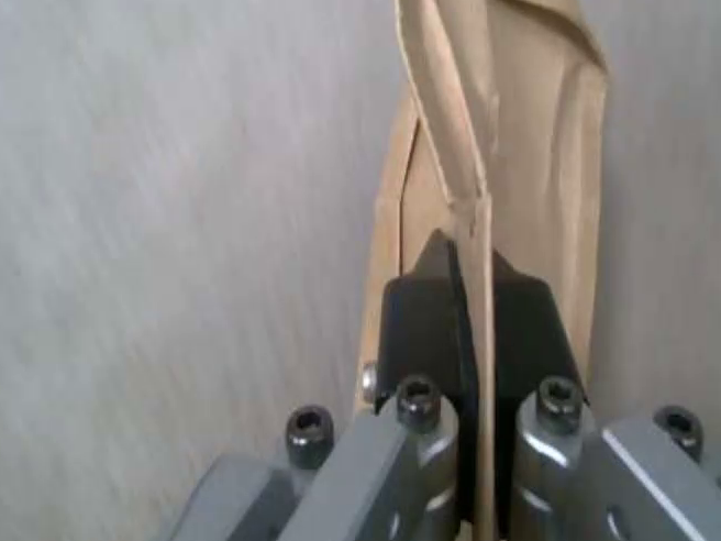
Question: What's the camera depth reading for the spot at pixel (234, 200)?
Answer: Around 20.4 cm.

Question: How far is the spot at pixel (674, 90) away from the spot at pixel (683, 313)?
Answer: I'd say 6.5 cm.

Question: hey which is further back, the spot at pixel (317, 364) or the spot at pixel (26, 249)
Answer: The spot at pixel (26, 249), by depth.

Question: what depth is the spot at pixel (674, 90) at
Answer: It's roughly 19.0 cm from the lens.

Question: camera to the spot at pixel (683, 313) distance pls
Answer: It's 16.9 cm away.

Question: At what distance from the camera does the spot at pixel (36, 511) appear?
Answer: Somewhere near 18.3 cm.

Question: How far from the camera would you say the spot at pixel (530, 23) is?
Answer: The spot at pixel (530, 23) sits about 17.1 cm away.

